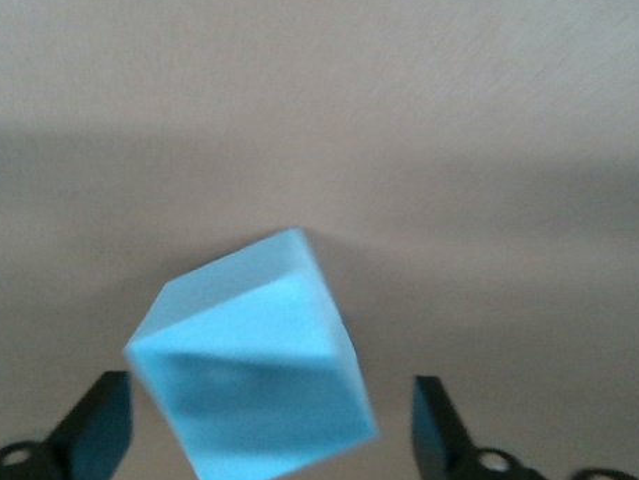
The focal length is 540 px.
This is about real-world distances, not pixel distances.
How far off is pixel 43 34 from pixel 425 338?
0.19 m

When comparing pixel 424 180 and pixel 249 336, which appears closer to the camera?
pixel 249 336

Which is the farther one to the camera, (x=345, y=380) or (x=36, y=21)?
(x=36, y=21)

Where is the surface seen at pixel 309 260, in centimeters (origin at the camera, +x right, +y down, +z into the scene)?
(-0.4, 0.7, 18.4)

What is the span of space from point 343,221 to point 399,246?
0.02 m

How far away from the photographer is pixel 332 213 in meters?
0.21

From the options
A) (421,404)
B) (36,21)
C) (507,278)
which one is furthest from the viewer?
(507,278)

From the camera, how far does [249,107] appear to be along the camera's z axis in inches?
7.77

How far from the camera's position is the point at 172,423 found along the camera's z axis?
0.499 ft

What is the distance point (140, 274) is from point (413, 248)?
108 millimetres

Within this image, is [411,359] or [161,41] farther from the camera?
[411,359]

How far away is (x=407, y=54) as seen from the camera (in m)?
0.20

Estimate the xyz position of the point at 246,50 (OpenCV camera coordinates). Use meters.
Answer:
(-0.027, -0.069, 0.192)

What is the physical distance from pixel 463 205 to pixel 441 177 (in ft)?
0.05

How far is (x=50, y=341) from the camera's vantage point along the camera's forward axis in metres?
0.22

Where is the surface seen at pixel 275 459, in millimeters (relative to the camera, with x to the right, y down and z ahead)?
(-13, 63, 157)

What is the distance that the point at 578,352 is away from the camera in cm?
23.0

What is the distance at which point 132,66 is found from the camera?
7.57 inches

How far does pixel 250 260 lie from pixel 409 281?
0.225 ft

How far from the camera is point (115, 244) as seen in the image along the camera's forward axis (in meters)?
0.21

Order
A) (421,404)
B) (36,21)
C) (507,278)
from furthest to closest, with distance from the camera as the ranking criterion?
(507,278), (36,21), (421,404)

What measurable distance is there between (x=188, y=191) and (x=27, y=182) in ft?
0.20

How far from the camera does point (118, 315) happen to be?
21.6cm
